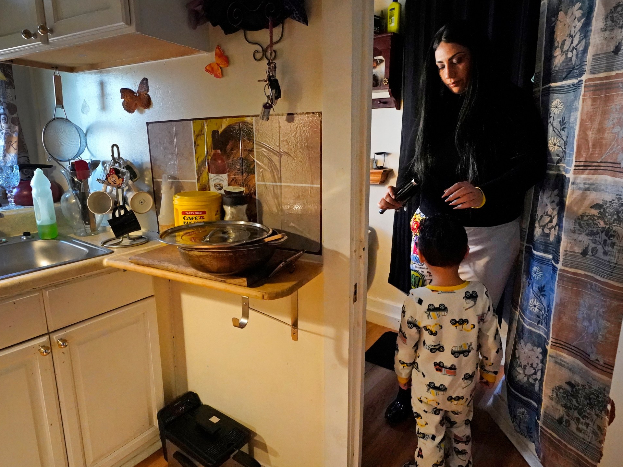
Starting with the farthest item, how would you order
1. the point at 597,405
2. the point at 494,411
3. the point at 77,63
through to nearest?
the point at 494,411 → the point at 77,63 → the point at 597,405

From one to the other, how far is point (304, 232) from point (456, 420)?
85cm

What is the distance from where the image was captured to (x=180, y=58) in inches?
51.4

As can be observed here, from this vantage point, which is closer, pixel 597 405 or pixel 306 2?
pixel 306 2

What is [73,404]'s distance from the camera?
47.7 inches

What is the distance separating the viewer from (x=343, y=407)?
1.20 meters

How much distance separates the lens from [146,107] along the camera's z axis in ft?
4.67

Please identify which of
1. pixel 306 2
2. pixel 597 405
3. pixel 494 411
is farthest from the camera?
pixel 494 411

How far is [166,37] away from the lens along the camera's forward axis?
1.09 m

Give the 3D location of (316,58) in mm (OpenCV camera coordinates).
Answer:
(13, -477, 1063)

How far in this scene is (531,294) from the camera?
4.81ft

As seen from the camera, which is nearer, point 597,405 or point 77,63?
point 597,405

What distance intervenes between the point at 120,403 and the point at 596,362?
1564 mm

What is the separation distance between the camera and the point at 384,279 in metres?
2.56

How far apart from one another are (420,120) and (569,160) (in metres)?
0.56

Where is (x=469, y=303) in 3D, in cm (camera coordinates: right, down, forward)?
(51, 23, 129)

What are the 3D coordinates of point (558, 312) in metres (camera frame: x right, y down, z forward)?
(0.81, 0.26, 1.30)

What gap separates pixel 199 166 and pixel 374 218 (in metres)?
1.40

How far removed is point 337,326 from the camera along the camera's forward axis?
1164mm

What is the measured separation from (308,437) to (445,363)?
1.71 ft

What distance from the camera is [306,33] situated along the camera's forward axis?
3.49ft

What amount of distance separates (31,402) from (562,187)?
1780 mm

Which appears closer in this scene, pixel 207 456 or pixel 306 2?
pixel 306 2
